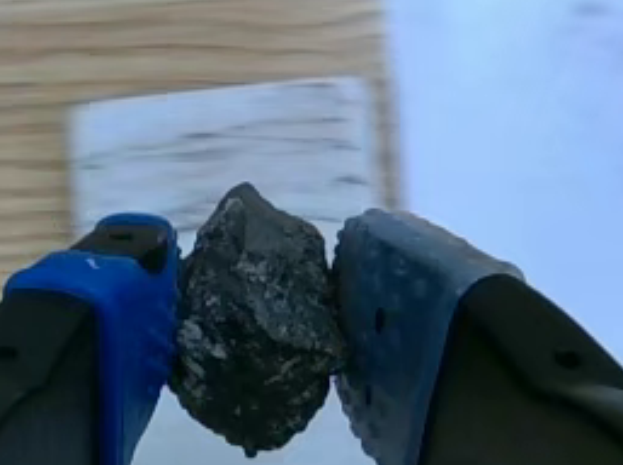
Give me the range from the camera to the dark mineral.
0.13 metres

